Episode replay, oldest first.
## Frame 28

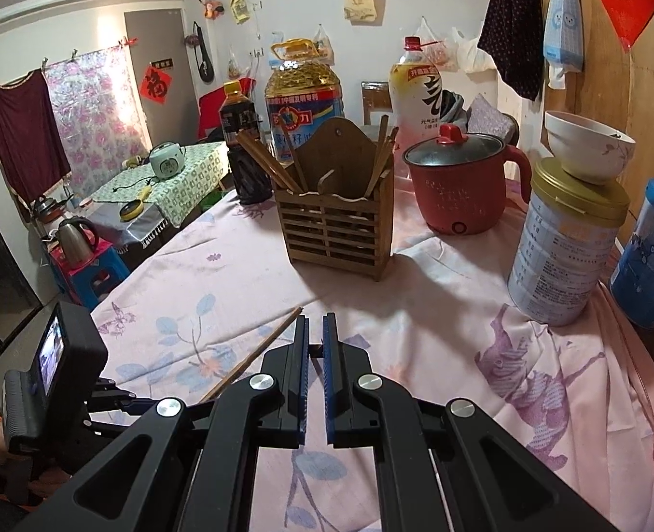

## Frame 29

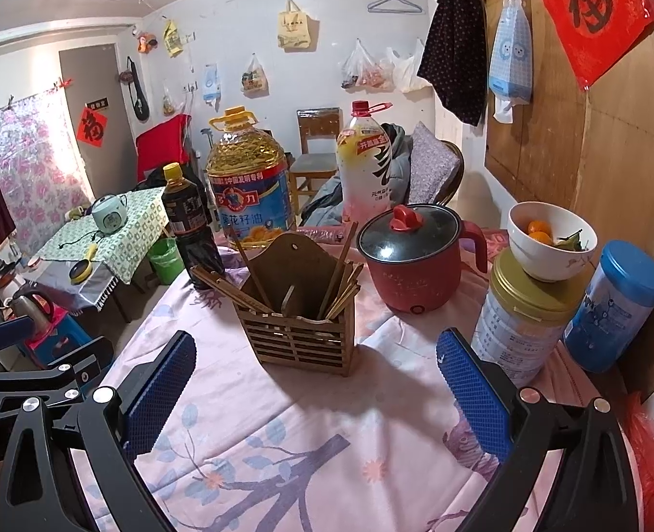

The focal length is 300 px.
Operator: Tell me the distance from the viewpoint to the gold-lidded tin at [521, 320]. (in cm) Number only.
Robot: 27.6
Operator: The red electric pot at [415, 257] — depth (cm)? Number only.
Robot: 40.2
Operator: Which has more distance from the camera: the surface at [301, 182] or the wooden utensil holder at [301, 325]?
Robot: surface at [301, 182]
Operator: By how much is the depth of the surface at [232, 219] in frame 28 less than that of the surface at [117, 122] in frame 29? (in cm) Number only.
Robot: 164.0
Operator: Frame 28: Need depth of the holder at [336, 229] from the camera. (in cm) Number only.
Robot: 37.4
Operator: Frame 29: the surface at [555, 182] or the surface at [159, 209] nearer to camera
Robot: surface at [555, 182]
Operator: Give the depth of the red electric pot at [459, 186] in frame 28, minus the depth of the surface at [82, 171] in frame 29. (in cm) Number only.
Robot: -149.2
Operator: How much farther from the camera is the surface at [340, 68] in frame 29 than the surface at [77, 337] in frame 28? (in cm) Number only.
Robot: 190.0
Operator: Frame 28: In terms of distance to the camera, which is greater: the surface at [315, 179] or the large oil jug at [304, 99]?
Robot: large oil jug at [304, 99]
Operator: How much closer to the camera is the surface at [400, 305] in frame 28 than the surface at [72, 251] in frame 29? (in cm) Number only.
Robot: 99.1
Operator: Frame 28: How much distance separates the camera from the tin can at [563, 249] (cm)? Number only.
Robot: 24.1
